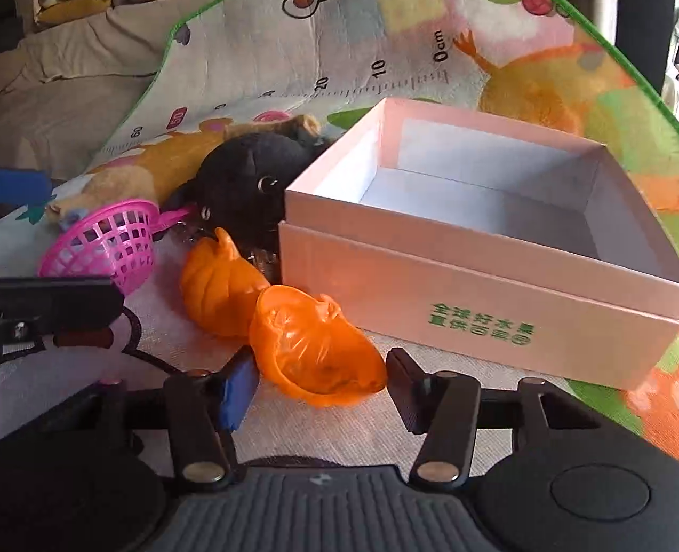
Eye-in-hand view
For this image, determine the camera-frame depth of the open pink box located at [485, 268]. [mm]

154

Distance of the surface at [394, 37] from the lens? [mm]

493

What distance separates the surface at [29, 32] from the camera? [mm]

1380

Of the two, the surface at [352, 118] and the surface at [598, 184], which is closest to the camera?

surface at [598, 184]

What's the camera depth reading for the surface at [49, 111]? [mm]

881

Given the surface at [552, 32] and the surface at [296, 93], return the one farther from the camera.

surface at [296, 93]

